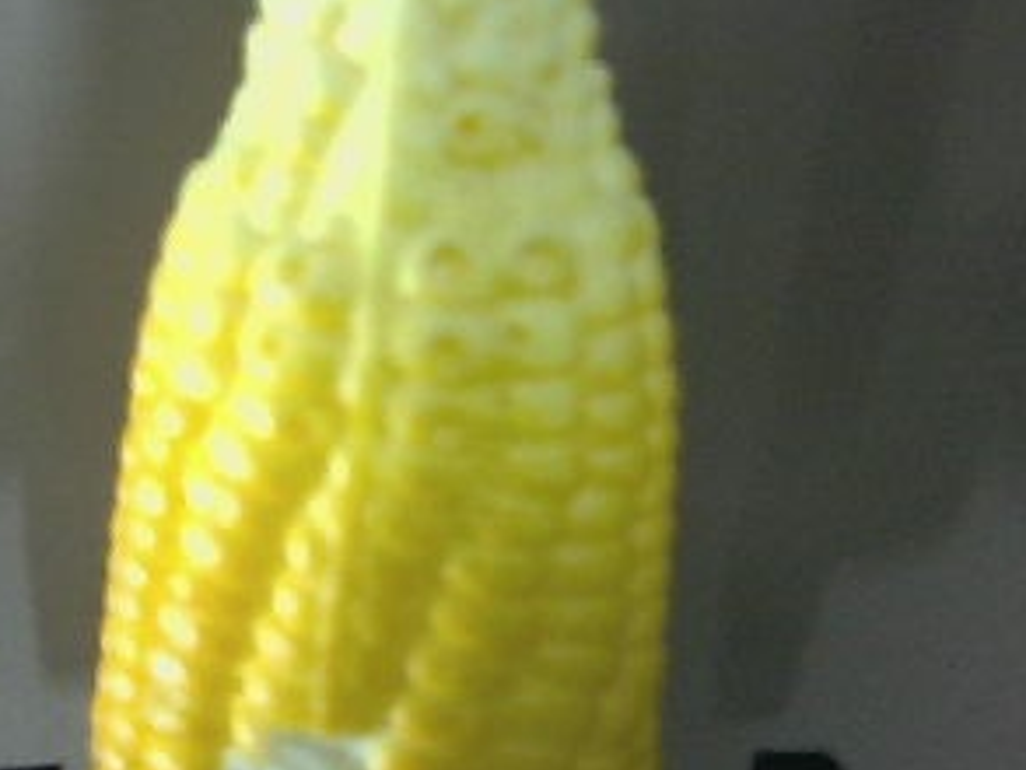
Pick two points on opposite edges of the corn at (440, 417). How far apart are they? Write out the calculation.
Real size ≈ 4.1 cm
Edge pixels: (134, 396), (672, 434)
Size in the image = sqrt((672 - 134)^2 + (434 - 396)^2) = 539 px
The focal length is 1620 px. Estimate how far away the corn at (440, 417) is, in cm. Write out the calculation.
Distance from the camera = focal length * real size / size in the image = 1620 * 4.1 / 539 = 12.3 cm
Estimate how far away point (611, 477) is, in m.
0.12
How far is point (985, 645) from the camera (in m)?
0.17
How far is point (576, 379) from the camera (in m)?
0.11
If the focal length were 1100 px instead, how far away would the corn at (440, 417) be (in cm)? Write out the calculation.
Distance from the camera = focal length * real size / size in the image = 1100 * 4.1 / 539 = 8.4 cm
